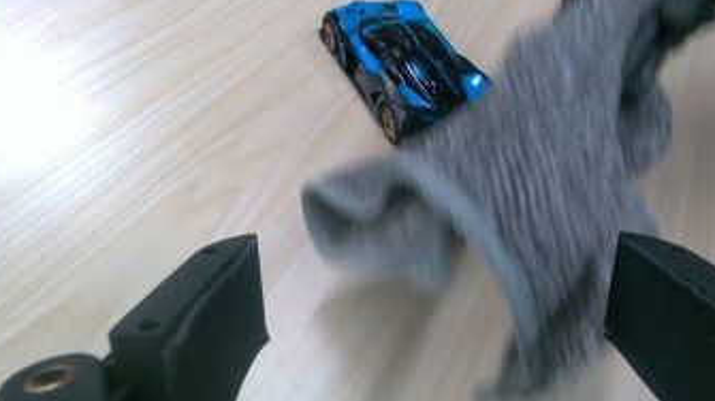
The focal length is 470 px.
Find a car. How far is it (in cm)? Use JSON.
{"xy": [410, 75], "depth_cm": 25.7}
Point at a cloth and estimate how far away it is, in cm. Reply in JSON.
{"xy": [551, 207], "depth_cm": 13.6}
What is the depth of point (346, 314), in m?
0.200
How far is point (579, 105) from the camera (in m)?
0.141
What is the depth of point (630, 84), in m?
0.155
